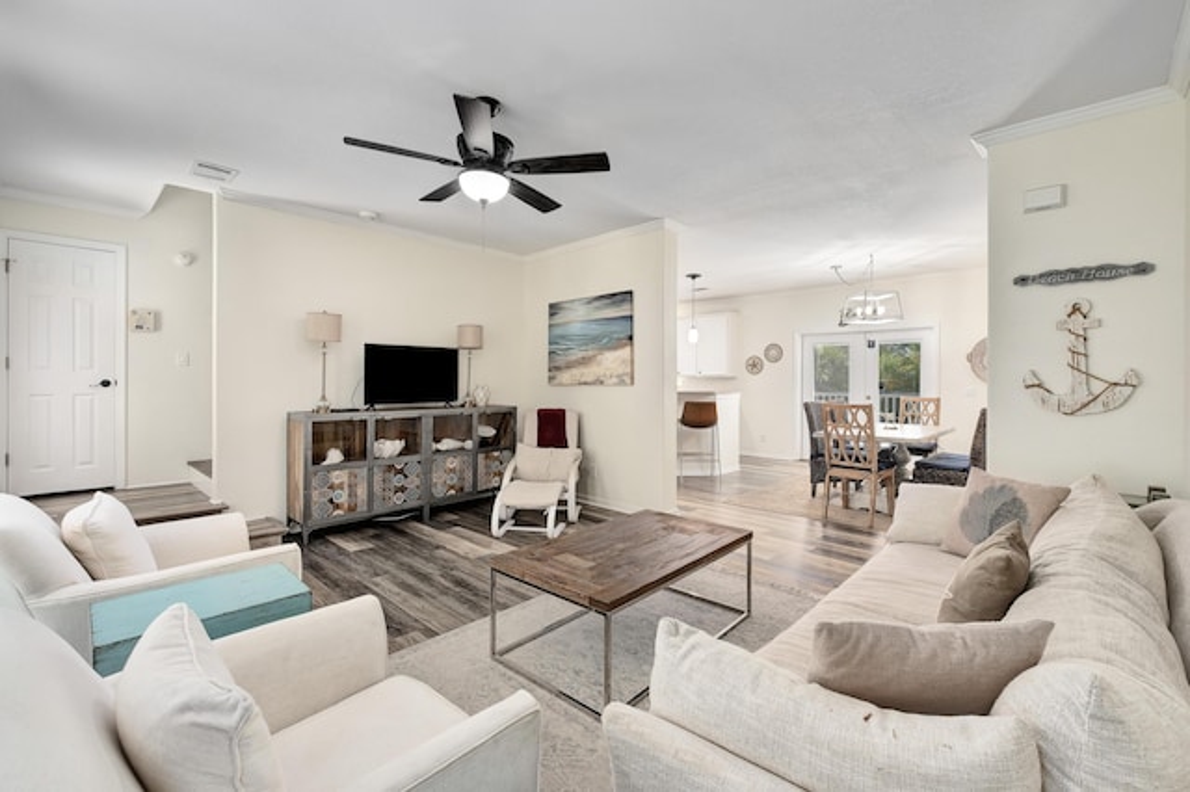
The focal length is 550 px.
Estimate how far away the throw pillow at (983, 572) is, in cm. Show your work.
Edges: (1019, 522), (940, 623)
Real size ≈ 33.0 cm
Size in pixels = √((1019 − 940)² + (623 − 522)²) = 128 px
Distance = focal length × real size ÷ size in pixels = 550 × 33.0 ÷ 128 = 141.8 cm
